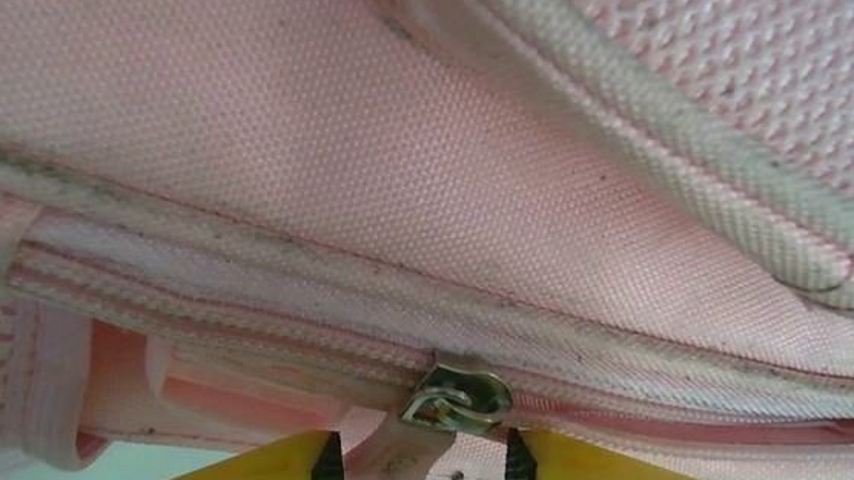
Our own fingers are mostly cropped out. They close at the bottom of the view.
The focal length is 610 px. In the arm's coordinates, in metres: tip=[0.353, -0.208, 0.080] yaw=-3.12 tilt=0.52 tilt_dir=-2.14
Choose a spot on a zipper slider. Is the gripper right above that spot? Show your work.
Zipper slider: at (461, 397)
Where the gripper would land: (425, 461)
Error right in the image ~ -0.001 m
Error up in the image ~ 0.015 m
Image right, in the arm's axes = (cos(yaw), sin(yaw)) = (cos(-3.12), sin(-3.12)) = (-1.000, -0.022)
Image up, in the arm's axes = (-sin(yaw), cos(yaw)) = (0.022, -1.000)
Move = error right * image right + error up * image up = -0.001 * (-1.000, -0.022) + 0.015 * (0.022, -1.000) = (0.001, -0.015) m
Target = tip + move = (0.353, -0.208) + (0.001, -0.015) = (0.354, -0.223) m
Distance to move = sqrt(0.001**2 + (-0.015)**2) = 0.015 m
Lined up (within 0.02 m)? 0.015 < 0.02, so yes
